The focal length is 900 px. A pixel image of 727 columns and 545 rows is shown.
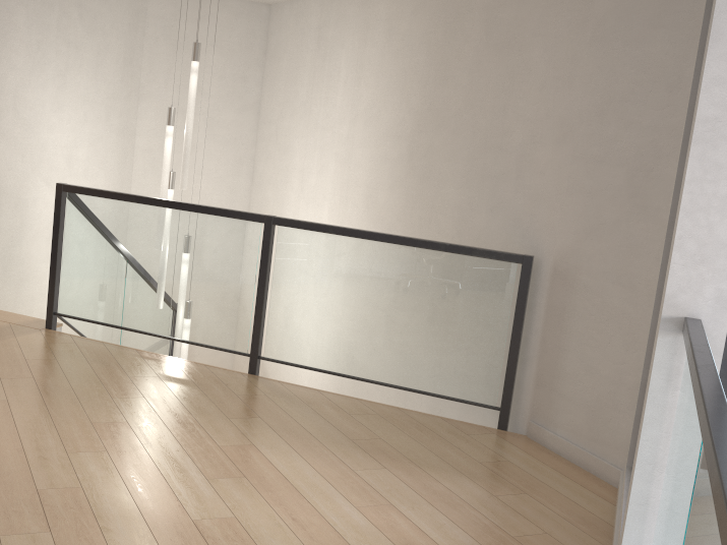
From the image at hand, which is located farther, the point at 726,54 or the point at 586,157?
the point at 586,157

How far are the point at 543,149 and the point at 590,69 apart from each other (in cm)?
52

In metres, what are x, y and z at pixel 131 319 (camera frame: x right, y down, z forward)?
(-1.53, 0.31, 5.86)

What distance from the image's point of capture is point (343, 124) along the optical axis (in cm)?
730

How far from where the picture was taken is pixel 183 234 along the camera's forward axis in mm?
5677

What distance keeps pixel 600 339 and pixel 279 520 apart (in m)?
1.97

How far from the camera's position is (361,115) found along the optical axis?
7031mm

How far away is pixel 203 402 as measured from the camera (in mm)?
4957

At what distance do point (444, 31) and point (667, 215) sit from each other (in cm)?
235

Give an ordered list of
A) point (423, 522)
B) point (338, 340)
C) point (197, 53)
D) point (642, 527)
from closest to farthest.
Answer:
1. point (642, 527)
2. point (423, 522)
3. point (338, 340)
4. point (197, 53)

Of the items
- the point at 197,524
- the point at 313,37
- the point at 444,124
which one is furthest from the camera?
the point at 313,37

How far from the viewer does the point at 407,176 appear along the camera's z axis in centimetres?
639

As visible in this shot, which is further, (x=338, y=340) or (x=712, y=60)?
(x=338, y=340)

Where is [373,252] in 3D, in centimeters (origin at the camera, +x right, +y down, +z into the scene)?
(6, -12, 531)

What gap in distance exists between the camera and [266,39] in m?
8.85

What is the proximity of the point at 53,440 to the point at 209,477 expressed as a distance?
0.79 metres

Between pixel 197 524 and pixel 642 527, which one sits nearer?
pixel 642 527

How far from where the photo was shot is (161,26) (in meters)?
8.34

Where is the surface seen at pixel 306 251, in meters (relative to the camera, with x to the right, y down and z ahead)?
(-0.35, -0.13, 5.44)

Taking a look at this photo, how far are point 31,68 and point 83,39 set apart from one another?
0.73m

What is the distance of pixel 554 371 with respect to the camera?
4965mm

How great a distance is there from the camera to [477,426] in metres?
5.19

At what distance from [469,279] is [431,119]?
1453mm
